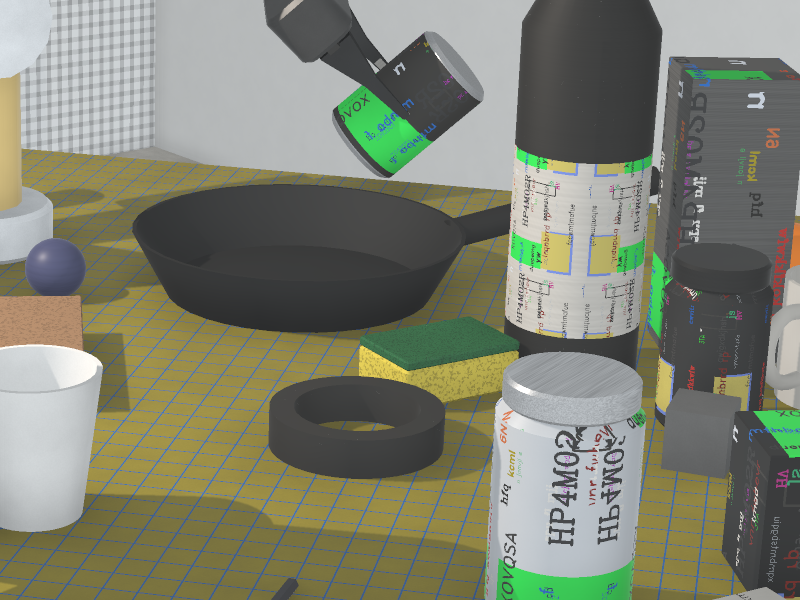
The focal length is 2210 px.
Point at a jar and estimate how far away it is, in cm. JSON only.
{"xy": [565, 479], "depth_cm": 106.5}
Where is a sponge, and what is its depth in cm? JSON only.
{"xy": [441, 357], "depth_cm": 138.4}
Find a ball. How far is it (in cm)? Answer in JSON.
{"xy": [55, 267], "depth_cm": 153.7}
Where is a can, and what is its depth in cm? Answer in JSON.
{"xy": [421, 92], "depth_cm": 179.4}
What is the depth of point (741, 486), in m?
1.16
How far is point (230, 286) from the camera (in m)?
1.49
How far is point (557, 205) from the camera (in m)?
1.38
